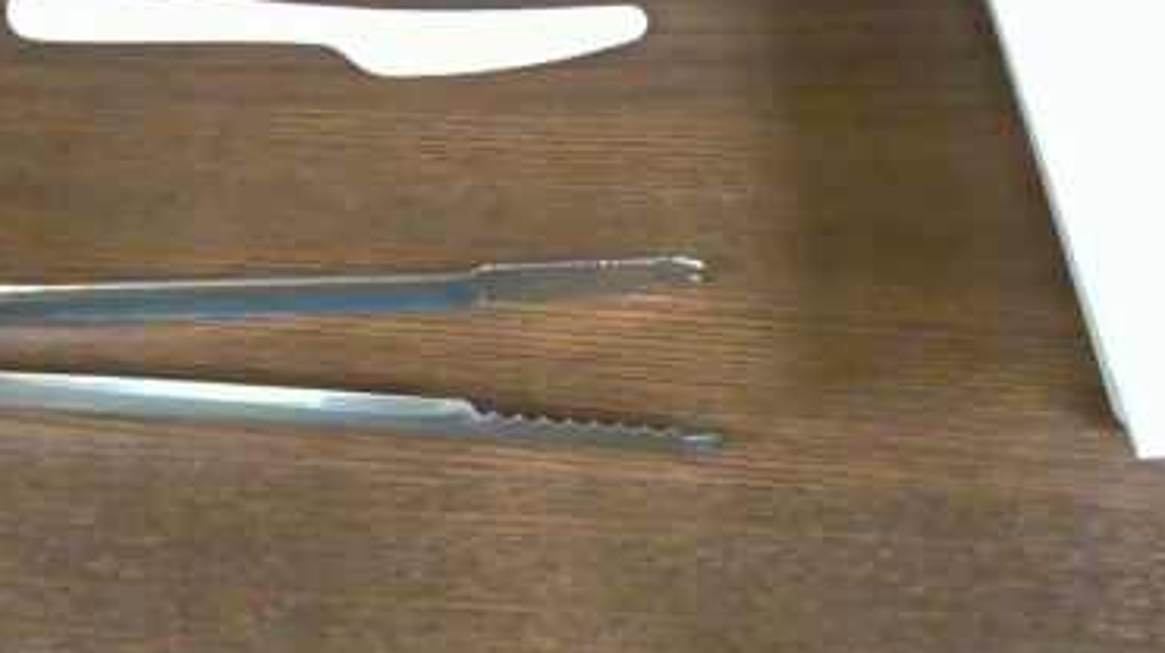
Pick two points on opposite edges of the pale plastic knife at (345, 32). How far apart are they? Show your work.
Physical size: about 17.0 cm
Opposite edges: (7, 14), (609, 47)
Size in pixels = sqrt((609 - 7)^2 + (47 - 14)^2) = 603 px
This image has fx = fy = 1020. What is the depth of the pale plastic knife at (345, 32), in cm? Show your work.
Depth = focal length * physical size / size in pixels = 1020 * 17.0 / 603 = 28.8 cm
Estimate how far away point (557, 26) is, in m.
0.264
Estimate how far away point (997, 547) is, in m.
0.193
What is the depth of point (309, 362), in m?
0.227
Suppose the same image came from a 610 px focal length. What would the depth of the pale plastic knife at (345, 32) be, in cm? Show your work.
Depth = focal length * physical size / size in pixels = 610 * 17.0 / 603 = 17.2 cm
